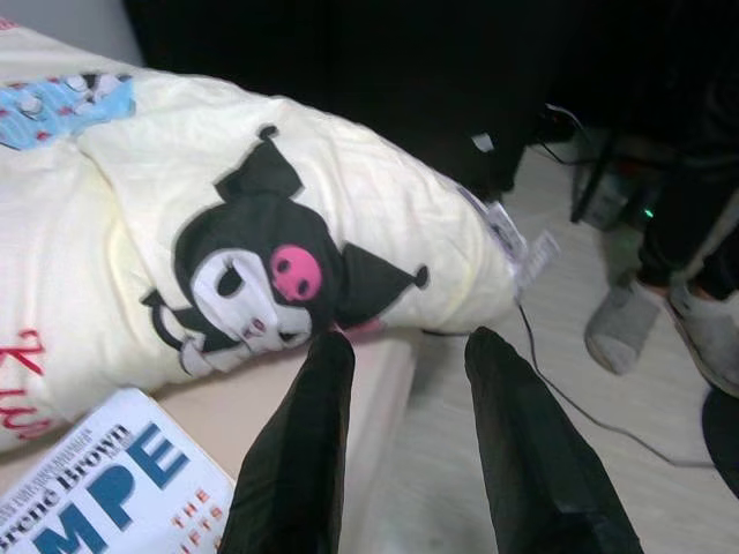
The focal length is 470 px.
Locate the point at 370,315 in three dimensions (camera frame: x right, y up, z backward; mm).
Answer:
(-4, -31, -376)

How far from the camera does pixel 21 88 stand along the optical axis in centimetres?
53.3

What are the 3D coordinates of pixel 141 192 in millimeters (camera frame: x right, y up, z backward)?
(-174, 62, -352)

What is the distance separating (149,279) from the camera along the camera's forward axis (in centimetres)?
32.3

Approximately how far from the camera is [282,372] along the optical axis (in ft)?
1.298

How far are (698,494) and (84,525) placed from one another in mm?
920

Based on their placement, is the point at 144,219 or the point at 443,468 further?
the point at 443,468

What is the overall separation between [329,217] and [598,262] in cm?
90.9

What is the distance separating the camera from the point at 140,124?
40.8 cm

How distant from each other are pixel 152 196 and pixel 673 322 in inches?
41.19

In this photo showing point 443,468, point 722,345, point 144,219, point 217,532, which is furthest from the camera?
point 722,345

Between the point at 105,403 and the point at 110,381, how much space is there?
23 mm

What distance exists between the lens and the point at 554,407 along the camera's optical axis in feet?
0.244

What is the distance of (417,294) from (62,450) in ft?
0.904

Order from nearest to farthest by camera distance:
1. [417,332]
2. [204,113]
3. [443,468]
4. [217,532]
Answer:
[217,532], [204,113], [417,332], [443,468]

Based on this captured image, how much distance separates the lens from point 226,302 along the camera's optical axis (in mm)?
327

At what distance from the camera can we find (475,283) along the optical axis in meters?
0.414

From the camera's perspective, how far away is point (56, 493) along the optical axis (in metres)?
0.309

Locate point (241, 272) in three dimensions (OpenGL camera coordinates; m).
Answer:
(-0.093, 0.002, -0.330)

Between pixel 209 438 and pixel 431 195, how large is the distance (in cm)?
25.9

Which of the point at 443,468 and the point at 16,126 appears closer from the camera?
the point at 16,126

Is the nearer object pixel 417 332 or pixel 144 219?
pixel 144 219

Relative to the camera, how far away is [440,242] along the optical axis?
0.394 meters
